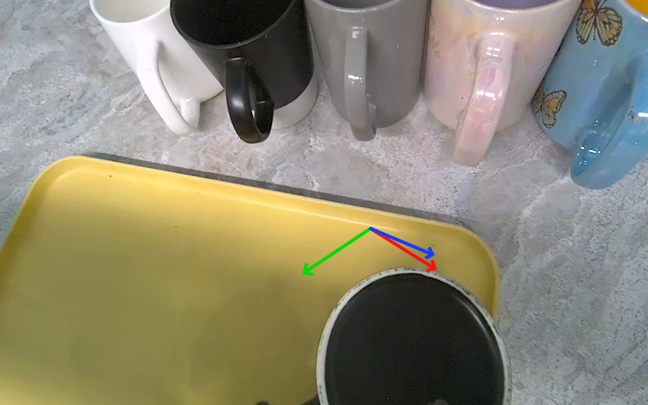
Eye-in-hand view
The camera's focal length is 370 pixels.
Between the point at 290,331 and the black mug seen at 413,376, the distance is 13 cm.
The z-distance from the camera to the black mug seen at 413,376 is 15 cm.
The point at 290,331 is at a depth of 26 cm.
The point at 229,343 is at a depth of 26 cm.
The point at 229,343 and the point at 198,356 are 2 cm apart.
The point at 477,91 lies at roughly 19 cm from the camera.
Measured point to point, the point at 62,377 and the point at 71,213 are 12 cm apart.
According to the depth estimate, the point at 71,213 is 33 cm from the camera.
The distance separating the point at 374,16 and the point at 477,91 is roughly 7 cm.
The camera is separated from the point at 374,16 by 21 cm.
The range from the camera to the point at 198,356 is 27 cm.
